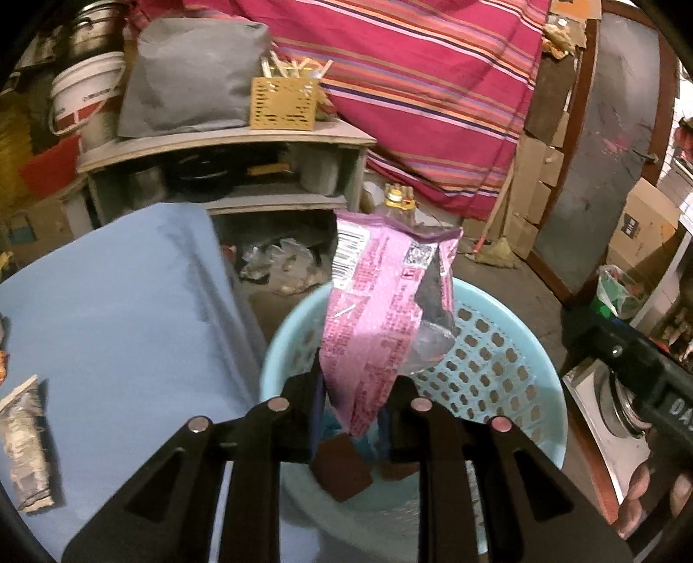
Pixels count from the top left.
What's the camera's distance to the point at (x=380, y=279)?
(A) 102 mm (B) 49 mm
A

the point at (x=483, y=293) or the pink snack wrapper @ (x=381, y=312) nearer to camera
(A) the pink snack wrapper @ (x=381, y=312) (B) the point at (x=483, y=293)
A

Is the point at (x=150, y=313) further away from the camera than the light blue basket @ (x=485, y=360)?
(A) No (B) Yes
A

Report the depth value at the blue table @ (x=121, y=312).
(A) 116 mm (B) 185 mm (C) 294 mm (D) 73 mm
B

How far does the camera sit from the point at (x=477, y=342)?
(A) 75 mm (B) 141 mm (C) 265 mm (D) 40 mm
C

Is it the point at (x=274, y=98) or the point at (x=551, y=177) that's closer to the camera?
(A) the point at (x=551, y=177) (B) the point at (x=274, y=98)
B

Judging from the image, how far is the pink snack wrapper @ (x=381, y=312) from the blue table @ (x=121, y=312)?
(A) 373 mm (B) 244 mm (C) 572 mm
B

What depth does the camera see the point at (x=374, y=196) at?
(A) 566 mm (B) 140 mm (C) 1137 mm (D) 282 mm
C

